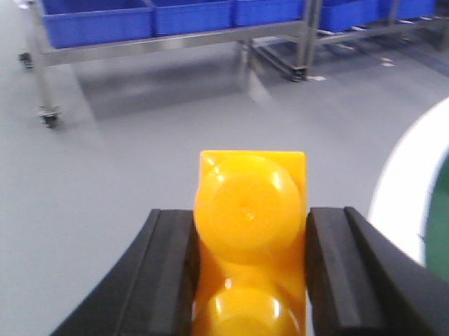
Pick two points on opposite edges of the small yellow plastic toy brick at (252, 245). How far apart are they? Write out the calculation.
True size ≈ 2.6 cm
Opposite edges: (200, 245), (302, 246)
Size in pixels = √((302 - 200)² + (246 - 245)²) = 102 px
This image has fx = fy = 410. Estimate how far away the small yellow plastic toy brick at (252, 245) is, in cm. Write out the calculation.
Depth = focal length × true size / size in pixels = 410 × 2.6 / 102 = 10.5 cm
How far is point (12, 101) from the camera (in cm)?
216.3
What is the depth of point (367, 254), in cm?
9.2
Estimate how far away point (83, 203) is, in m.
1.581
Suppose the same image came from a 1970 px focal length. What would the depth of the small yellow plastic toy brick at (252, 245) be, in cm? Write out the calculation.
Depth = focal length × true size / size in pixels = 1970 × 2.6 / 102 = 50.2 cm
